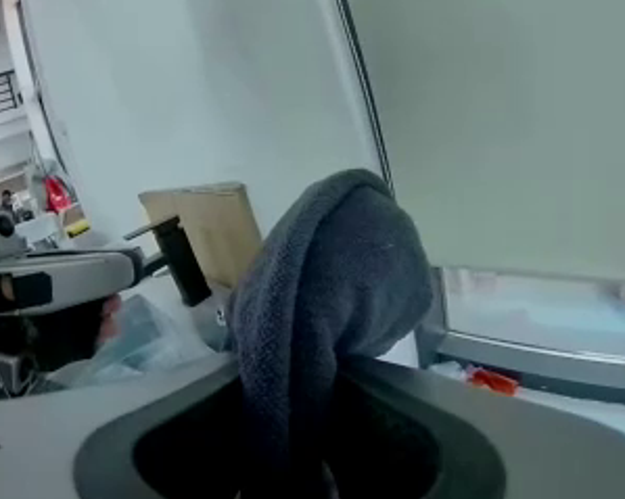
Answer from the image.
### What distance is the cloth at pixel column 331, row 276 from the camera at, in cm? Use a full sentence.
Measured from the camera, the cloth at pixel column 331, row 276 is 9.9 centimetres away.

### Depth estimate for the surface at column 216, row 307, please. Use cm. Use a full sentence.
The surface at column 216, row 307 is at a depth of 56.5 centimetres.

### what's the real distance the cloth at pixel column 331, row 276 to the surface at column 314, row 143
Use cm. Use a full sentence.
Going straight from the cloth at pixel column 331, row 276 to the surface at column 314, row 143 covers 42.6 centimetres.

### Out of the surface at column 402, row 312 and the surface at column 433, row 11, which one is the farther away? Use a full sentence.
Of the surface at column 402, row 312 and the surface at column 433, row 11, the one with the larger depth is the surface at column 433, row 11.

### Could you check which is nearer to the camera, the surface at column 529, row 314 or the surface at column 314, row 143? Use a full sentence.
Between the surface at column 529, row 314 and the surface at column 314, row 143, the lens is nearest to the surface at column 314, row 143.

